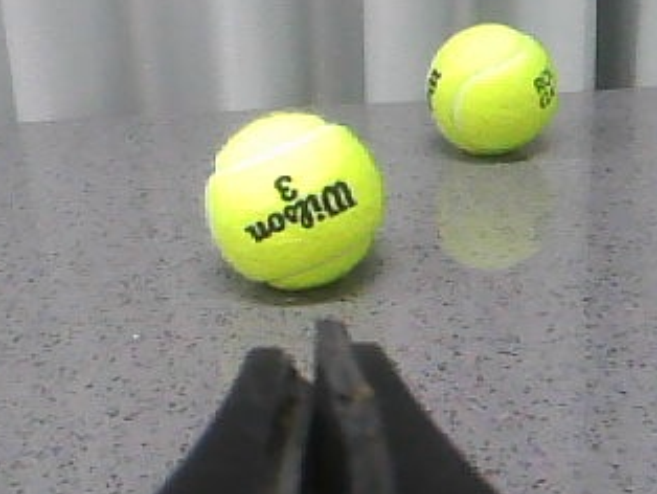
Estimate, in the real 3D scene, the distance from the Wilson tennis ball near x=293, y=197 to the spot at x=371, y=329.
2.1 in
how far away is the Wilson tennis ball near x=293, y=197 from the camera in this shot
14.3 in
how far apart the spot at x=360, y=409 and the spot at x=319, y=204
10.5 in
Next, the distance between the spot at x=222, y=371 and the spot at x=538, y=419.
4.1 in
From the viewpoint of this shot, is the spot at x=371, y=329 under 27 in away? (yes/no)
yes
